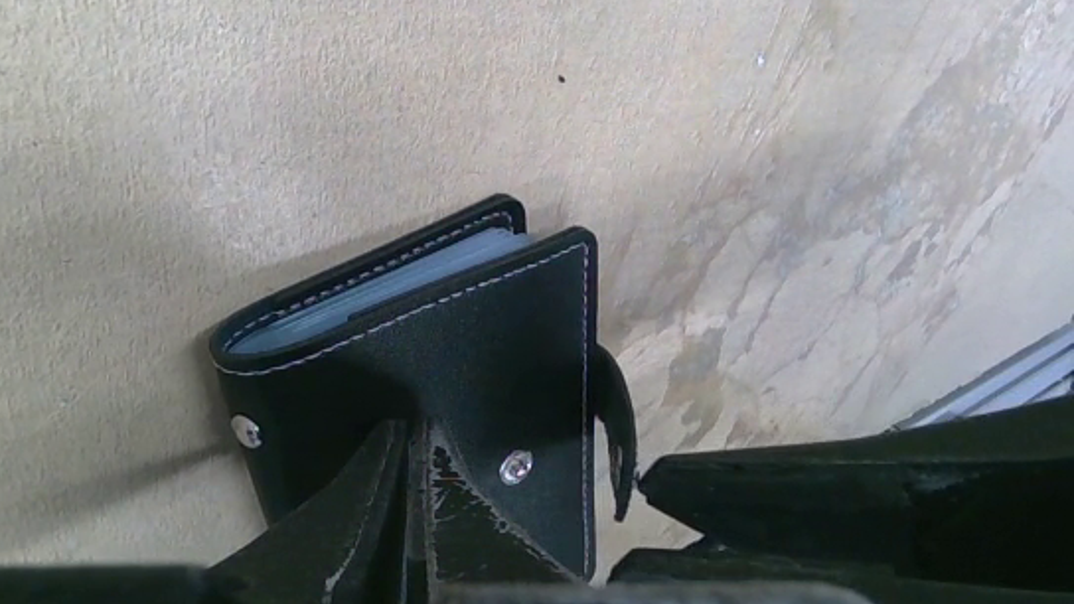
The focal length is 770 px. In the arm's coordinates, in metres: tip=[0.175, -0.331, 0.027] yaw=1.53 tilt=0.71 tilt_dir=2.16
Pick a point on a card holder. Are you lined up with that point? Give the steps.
Card holder: pixel (484, 350)
Going straight down, the gripper lands at: (362, 390)
Gap right in the image ≈ 0.019 m
Gap up in the image ≈ 0.012 m
Image right, in the arm's axes = (cos(yaw), sin(yaw)) = (cos(1.53), sin(1.53)) = (0.041, 0.999)
Image up, in the arm's axes = (-sin(yaw), cos(yaw)) = (-0.999, 0.041)
Move = gap right * image right + gap up * image up = 0.019 * (0.041, 0.999) + 0.012 * (-0.999, 0.041) = (-0.011, 0.019) m
New position = tip + move = (0.175, -0.331) + (-0.011, 0.019) = (0.164, -0.312) m
Length of the move = sqrt((-0.011)^2 + 0.019^2) = 0.022 m
Lined up (within 0.02 m)? 0.022 >= 0.02, so no
